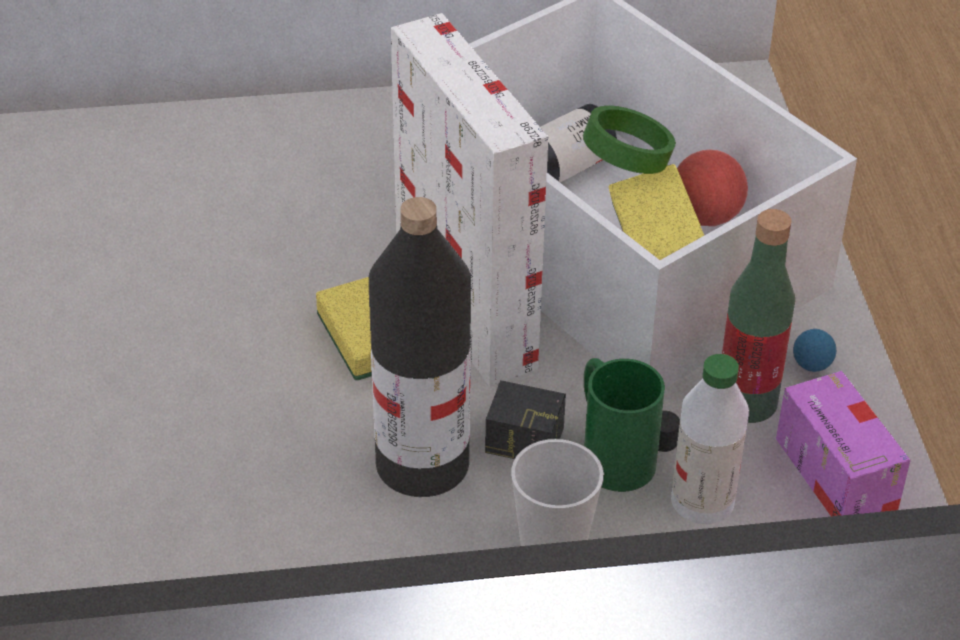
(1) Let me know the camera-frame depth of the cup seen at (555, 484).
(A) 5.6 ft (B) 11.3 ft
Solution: (A) 5.6 ft
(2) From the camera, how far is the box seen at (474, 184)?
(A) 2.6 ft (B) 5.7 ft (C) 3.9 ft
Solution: (B) 5.7 ft
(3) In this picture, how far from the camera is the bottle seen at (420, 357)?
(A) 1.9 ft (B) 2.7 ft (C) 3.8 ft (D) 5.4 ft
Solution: (D) 5.4 ft
